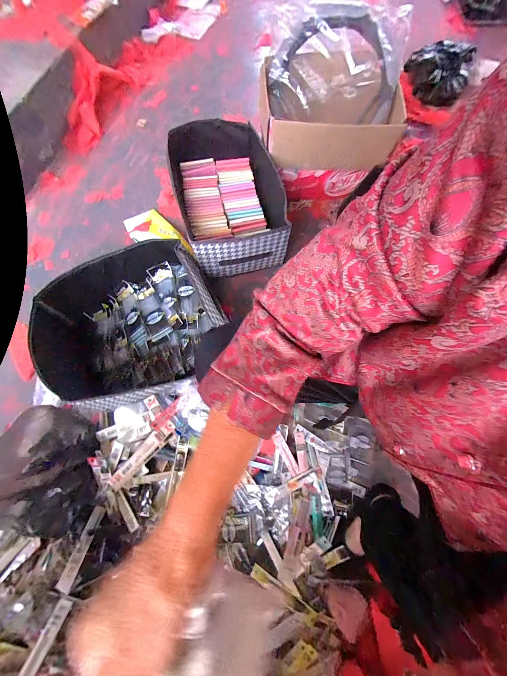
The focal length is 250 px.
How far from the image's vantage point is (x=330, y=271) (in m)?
0.177

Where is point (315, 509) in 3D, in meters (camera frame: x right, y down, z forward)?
(0.148, 0.409, 0.594)

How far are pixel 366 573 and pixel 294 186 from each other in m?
1.122

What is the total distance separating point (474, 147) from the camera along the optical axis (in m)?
0.101

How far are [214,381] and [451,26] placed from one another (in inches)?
89.58

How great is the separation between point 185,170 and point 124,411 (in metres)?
0.784

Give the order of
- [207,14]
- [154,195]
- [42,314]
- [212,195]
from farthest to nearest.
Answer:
1. [207,14]
2. [154,195]
3. [212,195]
4. [42,314]

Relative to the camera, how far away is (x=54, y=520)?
1.723ft

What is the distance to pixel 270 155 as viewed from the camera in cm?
75.5

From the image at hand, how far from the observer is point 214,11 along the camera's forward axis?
120.7 centimetres

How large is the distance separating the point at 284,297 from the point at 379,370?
0.109 meters

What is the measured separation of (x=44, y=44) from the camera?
990 mm

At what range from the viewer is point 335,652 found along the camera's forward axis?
1.674 ft

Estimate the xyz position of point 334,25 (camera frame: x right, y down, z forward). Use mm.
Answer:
(229, -881, 703)

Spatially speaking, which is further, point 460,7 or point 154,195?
point 460,7

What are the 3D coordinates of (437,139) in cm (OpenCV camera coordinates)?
(78.4, -84.6, 106.1)

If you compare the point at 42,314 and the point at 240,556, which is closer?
the point at 240,556

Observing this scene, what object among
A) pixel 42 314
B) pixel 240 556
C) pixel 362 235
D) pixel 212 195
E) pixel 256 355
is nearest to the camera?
pixel 362 235

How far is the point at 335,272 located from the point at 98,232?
1.007 metres

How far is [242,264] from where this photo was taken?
0.758 m

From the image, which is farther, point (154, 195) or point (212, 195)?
point (154, 195)

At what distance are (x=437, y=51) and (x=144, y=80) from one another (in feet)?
4.141

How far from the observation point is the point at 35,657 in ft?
1.491
